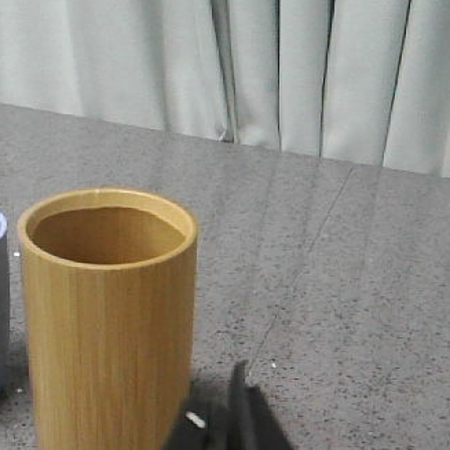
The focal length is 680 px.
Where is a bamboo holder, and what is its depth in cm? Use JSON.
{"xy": [116, 296], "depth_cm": 28.4}
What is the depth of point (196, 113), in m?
0.827
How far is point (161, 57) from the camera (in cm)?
81.9
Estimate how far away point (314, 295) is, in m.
0.517
